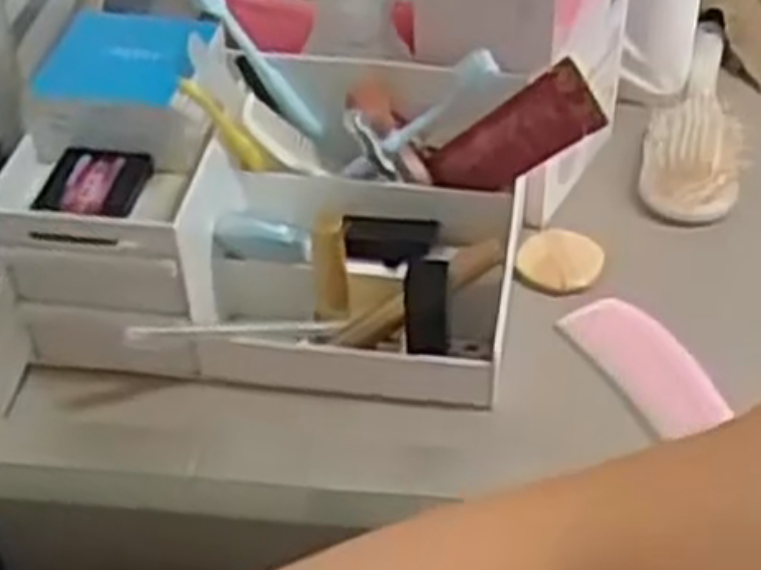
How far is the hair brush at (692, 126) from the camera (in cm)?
83.7
